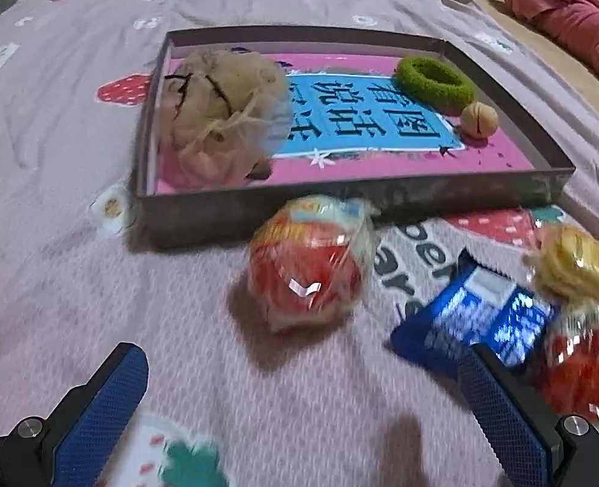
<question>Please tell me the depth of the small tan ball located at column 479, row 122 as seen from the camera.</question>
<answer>261 mm.</answer>
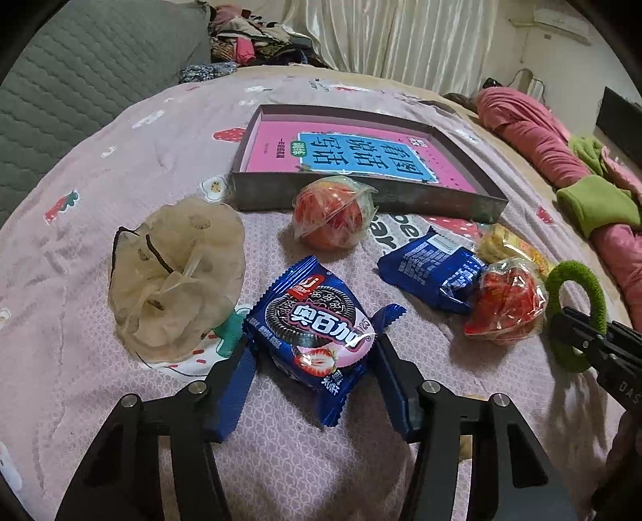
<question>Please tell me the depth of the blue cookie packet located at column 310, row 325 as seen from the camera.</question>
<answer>109 mm.</answer>
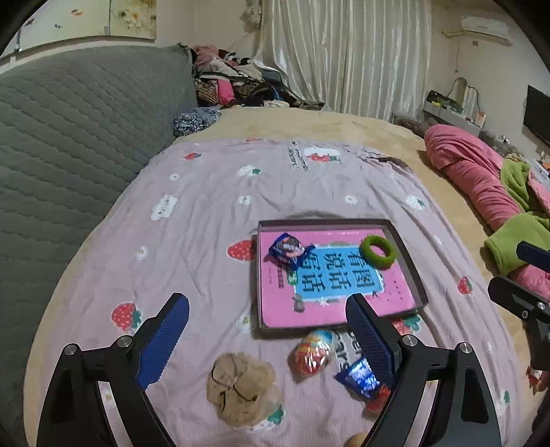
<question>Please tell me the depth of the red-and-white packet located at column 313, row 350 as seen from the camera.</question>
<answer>245 mm.</answer>
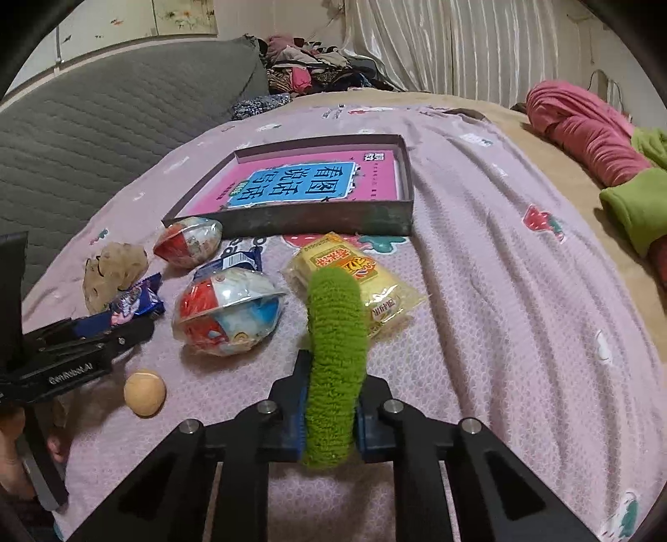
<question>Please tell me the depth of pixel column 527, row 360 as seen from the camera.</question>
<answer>117 mm.</answer>
